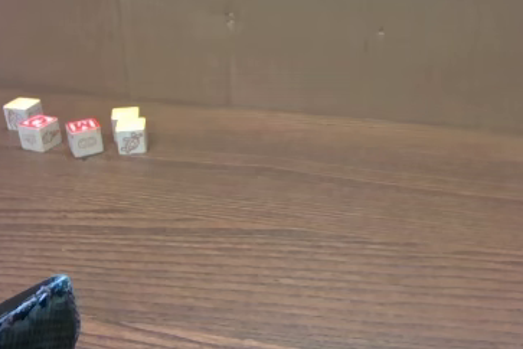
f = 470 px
[INFO] the number block seen at (39, 127) grip opening: 4.1 cm
[INFO] lens-to-number block seen at (39, 127) distance: 50.3 cm
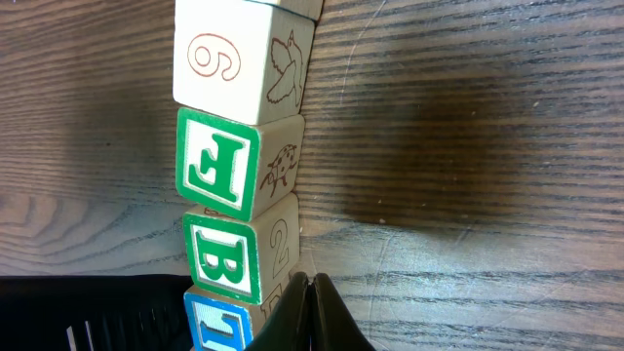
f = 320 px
[INFO] the printed symbol seen at (211, 48) grip opening: 1.1 cm
[INFO] lens-to-printed symbol seen at (211, 48) distance: 8.4 cm
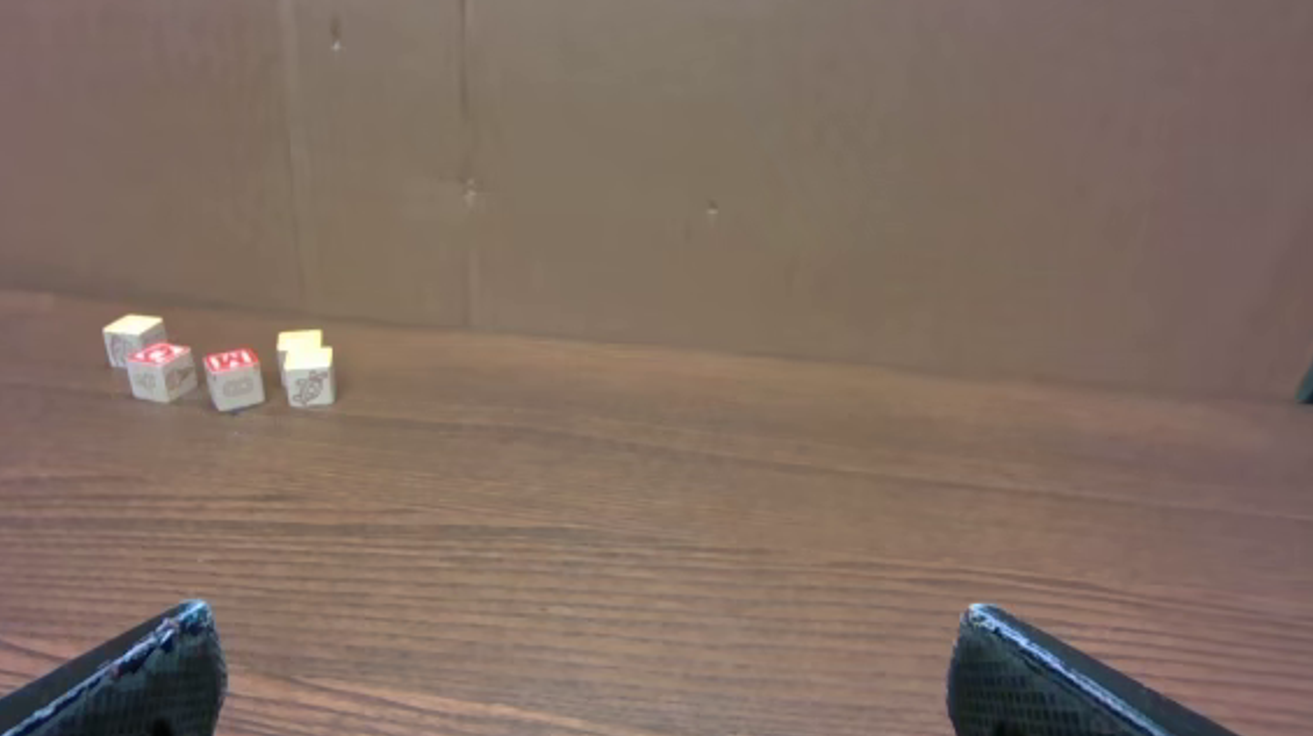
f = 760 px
[INFO] lens-to-number block seen at (161, 363) distance: 50.3 cm
